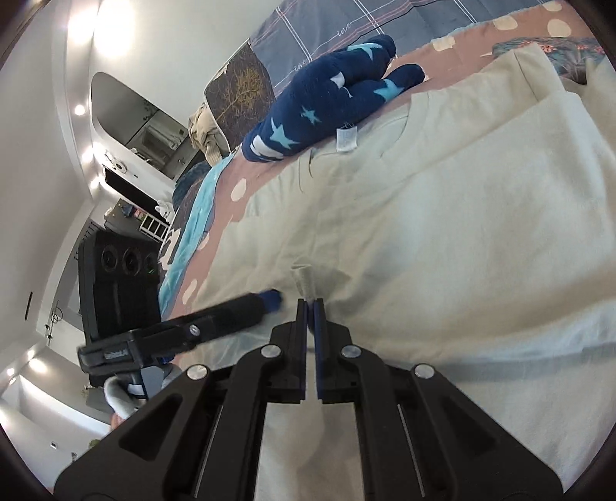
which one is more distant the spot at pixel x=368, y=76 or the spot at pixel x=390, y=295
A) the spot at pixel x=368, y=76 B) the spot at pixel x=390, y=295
A) the spot at pixel x=368, y=76
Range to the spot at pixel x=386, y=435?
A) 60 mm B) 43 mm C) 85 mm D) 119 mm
B) 43 mm
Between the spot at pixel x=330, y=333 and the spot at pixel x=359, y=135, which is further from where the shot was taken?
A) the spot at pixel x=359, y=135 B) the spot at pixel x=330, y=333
A) the spot at pixel x=359, y=135
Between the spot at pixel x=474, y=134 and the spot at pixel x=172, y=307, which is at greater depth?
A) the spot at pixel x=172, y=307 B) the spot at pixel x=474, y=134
A) the spot at pixel x=172, y=307
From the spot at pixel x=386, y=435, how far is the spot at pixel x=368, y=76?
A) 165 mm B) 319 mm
B) 319 mm
